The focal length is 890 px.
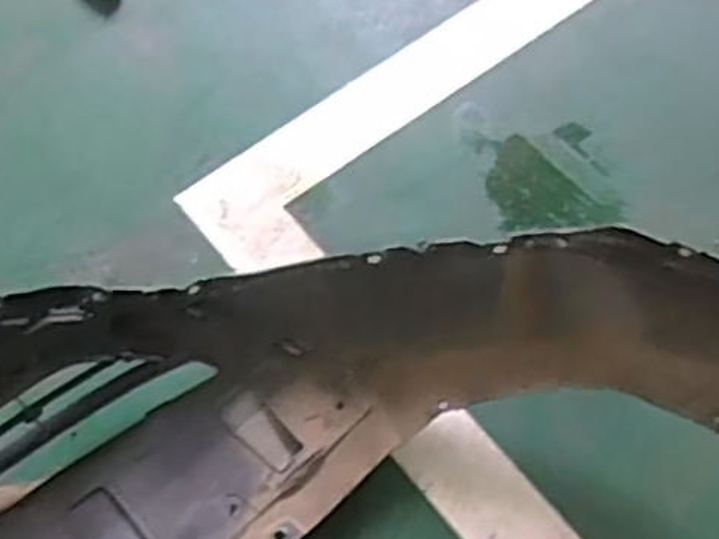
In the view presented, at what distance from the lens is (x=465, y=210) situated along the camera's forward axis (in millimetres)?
1194

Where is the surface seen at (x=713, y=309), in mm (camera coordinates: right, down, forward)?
(372, 43, 951)

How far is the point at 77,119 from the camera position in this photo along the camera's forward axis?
125.8cm

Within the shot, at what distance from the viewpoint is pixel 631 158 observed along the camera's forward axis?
4.068 feet

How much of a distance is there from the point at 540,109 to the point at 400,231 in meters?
0.275

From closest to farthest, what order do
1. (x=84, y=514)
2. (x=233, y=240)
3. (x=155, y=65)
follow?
(x=84, y=514)
(x=233, y=240)
(x=155, y=65)

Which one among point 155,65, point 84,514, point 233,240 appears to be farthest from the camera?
point 155,65

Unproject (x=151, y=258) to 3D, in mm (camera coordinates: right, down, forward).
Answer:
(-273, -14, 1158)

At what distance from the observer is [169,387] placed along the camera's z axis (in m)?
1.007

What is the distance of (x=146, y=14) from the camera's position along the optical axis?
133.9 centimetres

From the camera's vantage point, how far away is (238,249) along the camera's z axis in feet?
3.796

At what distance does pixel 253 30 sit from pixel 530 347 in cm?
65.6

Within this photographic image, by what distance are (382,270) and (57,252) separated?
451 millimetres

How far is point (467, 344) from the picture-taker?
1.014 meters

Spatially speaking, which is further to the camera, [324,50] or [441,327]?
[324,50]

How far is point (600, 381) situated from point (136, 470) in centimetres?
53.0

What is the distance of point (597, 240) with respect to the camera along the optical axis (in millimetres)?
968

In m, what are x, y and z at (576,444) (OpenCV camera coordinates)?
(0.257, 0.208, 1.048)

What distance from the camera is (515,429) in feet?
3.435

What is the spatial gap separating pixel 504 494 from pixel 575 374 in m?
0.161

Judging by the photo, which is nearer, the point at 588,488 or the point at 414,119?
the point at 588,488

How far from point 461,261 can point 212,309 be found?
28.5 cm

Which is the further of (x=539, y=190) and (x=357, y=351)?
(x=539, y=190)
